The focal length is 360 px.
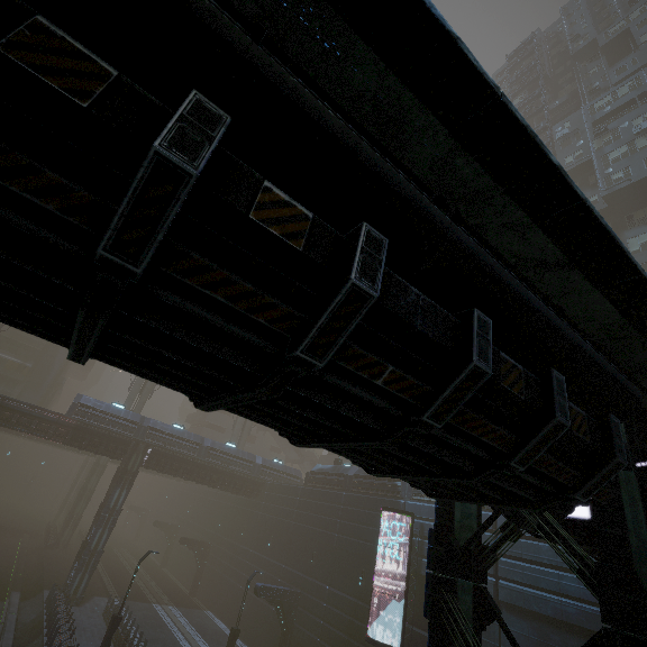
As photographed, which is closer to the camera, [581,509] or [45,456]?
[581,509]

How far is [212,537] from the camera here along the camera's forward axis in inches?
1614

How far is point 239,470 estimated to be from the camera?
118 feet

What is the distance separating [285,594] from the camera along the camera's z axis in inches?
1033

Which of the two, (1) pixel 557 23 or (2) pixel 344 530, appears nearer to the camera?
(2) pixel 344 530

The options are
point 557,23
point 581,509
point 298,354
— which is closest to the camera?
point 298,354

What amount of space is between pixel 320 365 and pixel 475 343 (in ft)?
4.47

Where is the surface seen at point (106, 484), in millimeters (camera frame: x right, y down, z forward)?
(-47186, 34702, 76847)

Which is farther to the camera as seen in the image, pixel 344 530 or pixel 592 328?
pixel 344 530

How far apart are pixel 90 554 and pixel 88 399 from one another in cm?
1295

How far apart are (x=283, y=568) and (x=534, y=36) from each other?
263 feet

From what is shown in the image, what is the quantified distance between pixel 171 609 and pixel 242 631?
7.24 metres

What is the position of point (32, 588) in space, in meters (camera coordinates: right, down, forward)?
(-24.77, 22.35, 30.11)

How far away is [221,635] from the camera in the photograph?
97.5ft

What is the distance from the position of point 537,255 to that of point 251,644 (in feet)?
121

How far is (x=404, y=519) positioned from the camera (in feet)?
75.2

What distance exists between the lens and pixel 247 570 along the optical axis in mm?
33177

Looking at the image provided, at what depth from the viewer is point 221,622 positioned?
32.7 meters

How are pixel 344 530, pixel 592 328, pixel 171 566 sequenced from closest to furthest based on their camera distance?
pixel 592 328
pixel 344 530
pixel 171 566

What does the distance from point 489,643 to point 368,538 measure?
867cm

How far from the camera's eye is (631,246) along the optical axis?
34007 mm

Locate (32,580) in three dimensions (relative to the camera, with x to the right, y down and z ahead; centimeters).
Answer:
(-2631, 2303, 3196)

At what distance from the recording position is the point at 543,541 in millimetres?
17096
